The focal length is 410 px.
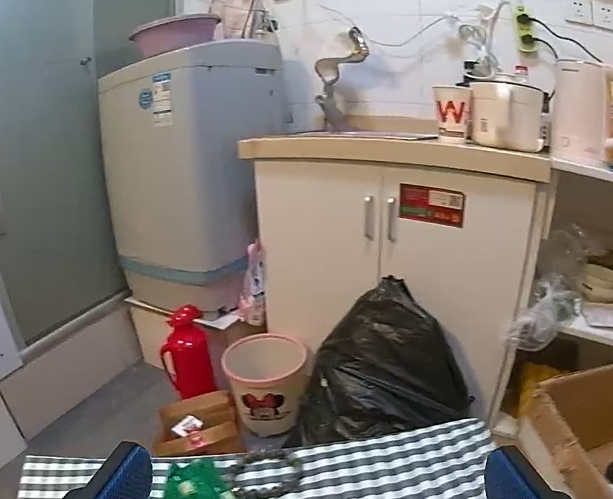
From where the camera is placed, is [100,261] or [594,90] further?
[100,261]

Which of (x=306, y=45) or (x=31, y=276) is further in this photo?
(x=306, y=45)

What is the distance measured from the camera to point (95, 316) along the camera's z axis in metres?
1.277

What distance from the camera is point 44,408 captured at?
1.092m

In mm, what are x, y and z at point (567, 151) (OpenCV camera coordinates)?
(556, -241, 737)

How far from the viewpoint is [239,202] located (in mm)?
1144

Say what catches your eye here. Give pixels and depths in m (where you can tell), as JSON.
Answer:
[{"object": "black rubbish bag", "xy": [385, 366], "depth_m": 0.848}, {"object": "pink bin", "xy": [265, 384], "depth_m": 0.984}, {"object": "dark beaded bracelet", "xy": [265, 473]}, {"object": "green packet", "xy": [196, 489], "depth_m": 0.335}]

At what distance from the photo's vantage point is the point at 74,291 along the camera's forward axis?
1210mm

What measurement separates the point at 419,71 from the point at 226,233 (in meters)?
0.758

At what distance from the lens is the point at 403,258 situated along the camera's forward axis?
91.2 cm

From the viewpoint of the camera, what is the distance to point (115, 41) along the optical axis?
1.205 metres

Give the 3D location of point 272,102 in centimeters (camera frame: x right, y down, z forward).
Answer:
(-10.6, -46.9, 122.8)

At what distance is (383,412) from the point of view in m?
0.816

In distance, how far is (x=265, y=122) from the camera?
3.961ft

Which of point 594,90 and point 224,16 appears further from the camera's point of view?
point 224,16

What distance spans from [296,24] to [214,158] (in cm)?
63.8

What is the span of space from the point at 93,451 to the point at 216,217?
799 millimetres

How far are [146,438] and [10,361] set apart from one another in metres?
0.513
